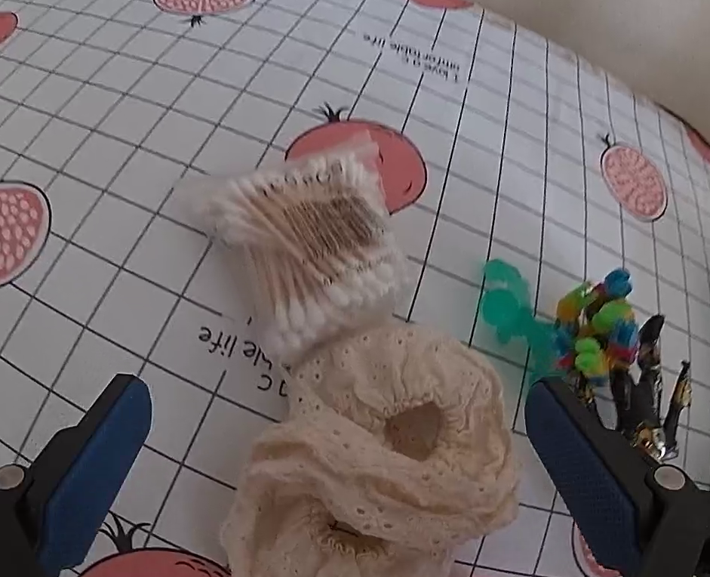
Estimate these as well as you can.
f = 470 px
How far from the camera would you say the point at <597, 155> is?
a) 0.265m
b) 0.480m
a)
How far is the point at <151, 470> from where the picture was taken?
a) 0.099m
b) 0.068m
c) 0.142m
c)
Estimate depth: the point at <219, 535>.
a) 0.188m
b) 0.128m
b)
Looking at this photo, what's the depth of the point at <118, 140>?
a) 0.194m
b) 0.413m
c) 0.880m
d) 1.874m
a)
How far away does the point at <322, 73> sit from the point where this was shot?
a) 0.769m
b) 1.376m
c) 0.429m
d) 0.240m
d)
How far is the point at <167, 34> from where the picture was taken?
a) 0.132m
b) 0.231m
b)
